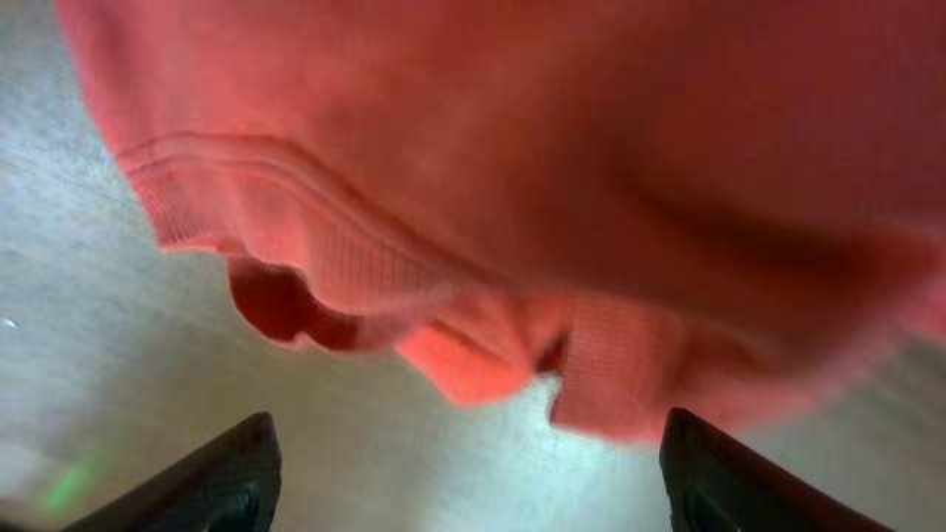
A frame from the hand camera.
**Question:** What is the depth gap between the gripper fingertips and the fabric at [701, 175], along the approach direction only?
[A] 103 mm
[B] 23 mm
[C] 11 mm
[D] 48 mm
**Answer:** [B]

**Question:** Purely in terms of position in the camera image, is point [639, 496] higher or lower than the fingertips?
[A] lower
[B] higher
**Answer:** [A]

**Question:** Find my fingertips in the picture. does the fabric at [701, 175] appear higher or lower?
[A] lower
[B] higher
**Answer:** [B]

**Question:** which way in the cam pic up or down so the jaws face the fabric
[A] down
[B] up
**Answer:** [B]

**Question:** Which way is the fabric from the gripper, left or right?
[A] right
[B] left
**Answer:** [A]

